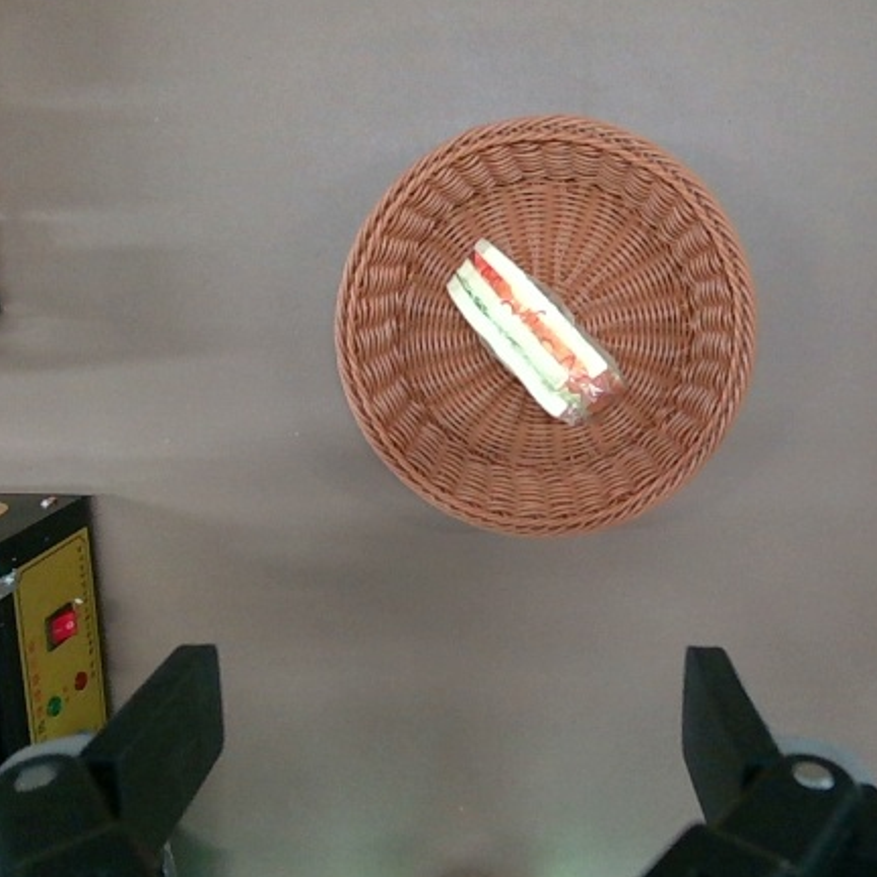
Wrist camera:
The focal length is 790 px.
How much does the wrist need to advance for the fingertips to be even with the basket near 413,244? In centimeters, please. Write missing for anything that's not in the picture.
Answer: 43.0
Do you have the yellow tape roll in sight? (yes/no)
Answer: No
